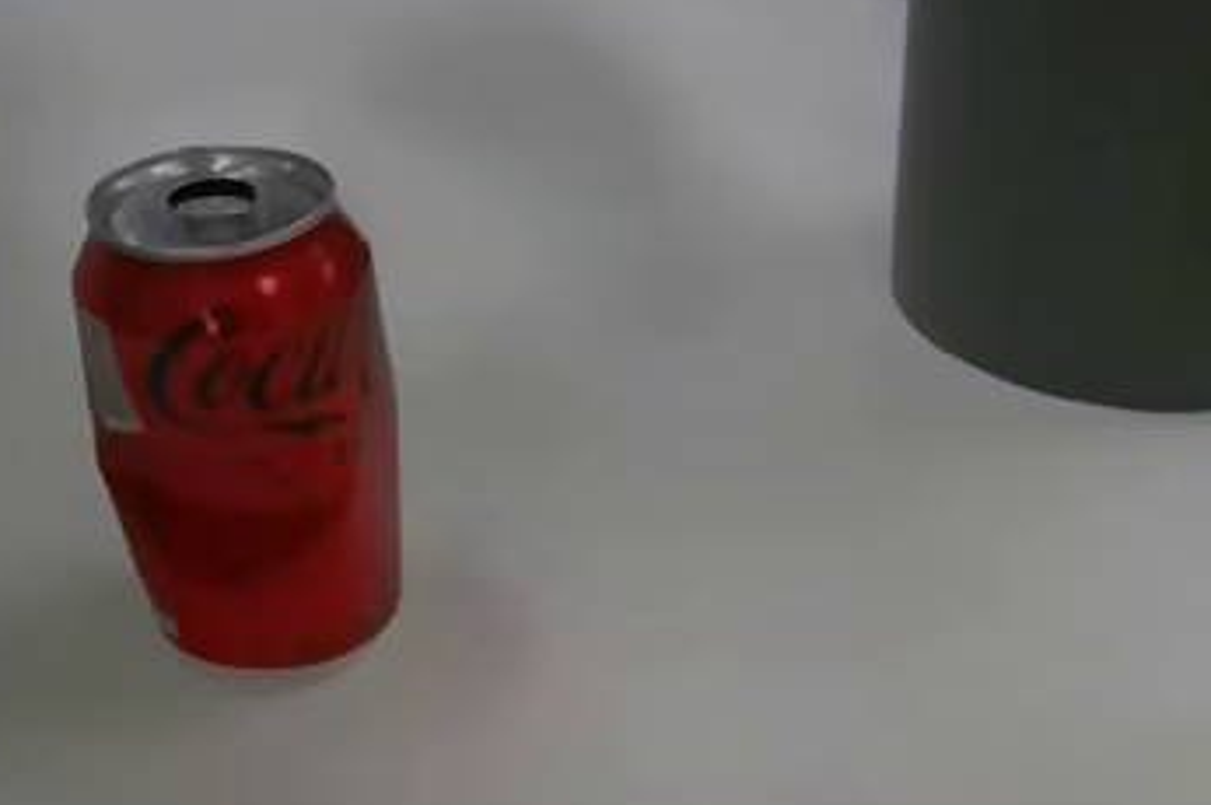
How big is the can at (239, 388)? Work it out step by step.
Physical size ≈ 12.7 cm
Opposite edges: (204, 150), (281, 669)
Size in pixels = √((281 - 204)² + (669 - 150)²) = 525 px
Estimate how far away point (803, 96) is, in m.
0.695
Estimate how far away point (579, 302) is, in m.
0.521
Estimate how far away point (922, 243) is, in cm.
49.0
